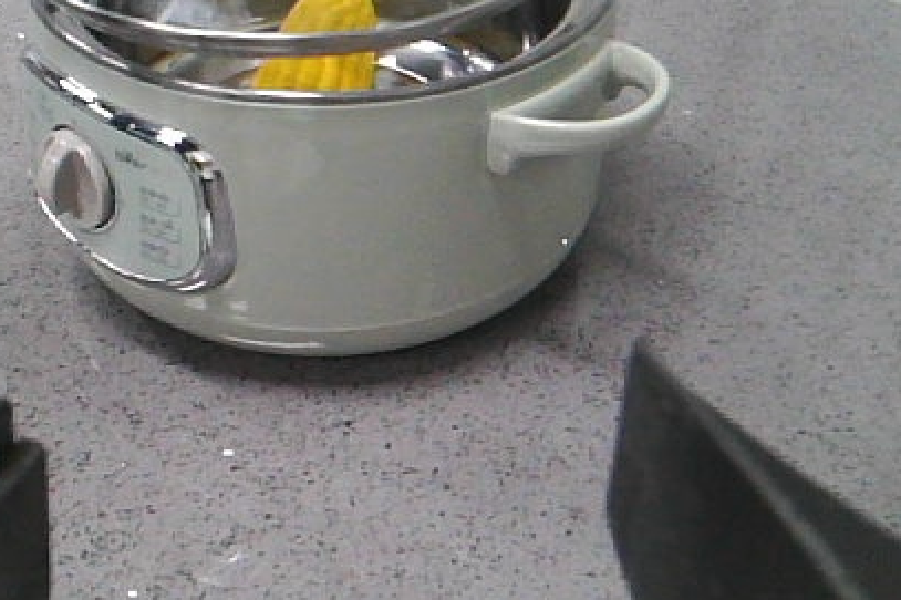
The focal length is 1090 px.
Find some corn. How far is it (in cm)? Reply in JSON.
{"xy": [335, 5], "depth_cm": 45.4}
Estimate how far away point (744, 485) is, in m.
0.09
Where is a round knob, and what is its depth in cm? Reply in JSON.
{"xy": [74, 182], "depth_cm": 40.3}
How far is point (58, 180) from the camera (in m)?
0.41
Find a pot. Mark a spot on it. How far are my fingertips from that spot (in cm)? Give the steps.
Where the fingertips would meet: pixel (329, 468), depth ≈ 11.7 cm
Pot: pixel (364, 218), depth ≈ 37.4 cm
Forward = object depth - fingertip depth = 37.4 - 11.7 = 25.7 cm
Right of the fingertips ≈ 1.9 cm
Down from the fingertips ≈ -1.5 cm
Total distance = sqrt(forward^2 + right^2 + down^2) = sqrt(25.7^2 + 1.9^2 + (-1.5)^2) = 25.8 cm
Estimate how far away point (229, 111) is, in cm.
35.5
